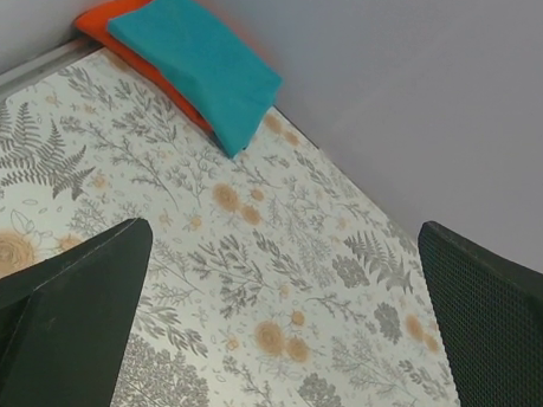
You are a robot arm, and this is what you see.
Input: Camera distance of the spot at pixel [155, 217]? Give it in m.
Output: 0.514
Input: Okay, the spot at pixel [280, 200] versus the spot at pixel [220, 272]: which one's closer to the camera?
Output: spot at pixel [220, 272]
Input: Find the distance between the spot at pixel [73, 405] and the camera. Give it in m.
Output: 0.103
